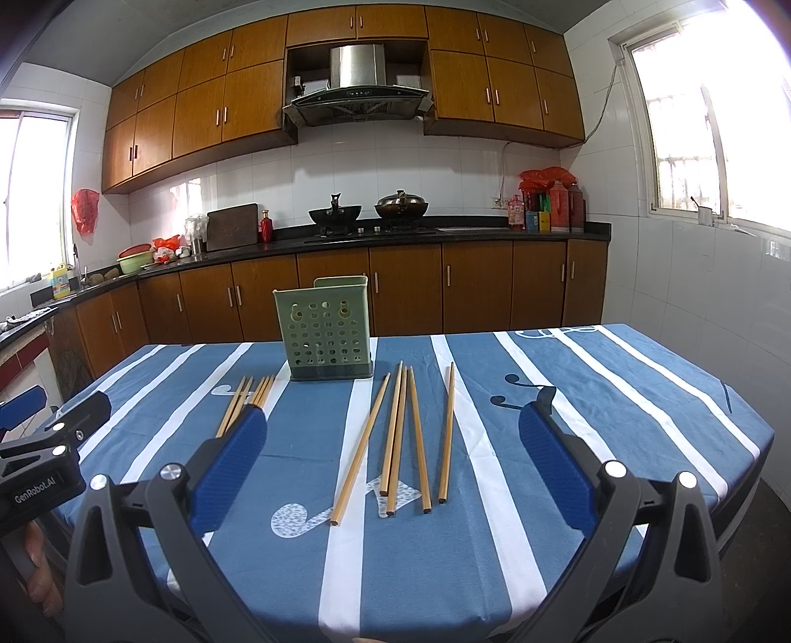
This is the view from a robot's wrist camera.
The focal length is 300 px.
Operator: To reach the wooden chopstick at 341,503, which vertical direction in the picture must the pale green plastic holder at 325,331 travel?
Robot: Down
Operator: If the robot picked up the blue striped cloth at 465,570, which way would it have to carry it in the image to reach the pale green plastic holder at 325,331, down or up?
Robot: Up
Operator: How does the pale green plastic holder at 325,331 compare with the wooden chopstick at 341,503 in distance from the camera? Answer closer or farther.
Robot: Farther
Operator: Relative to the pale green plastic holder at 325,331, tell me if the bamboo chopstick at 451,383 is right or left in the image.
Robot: Right
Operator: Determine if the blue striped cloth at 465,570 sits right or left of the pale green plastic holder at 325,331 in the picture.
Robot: Right
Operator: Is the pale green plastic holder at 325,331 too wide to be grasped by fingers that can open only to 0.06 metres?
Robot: Yes
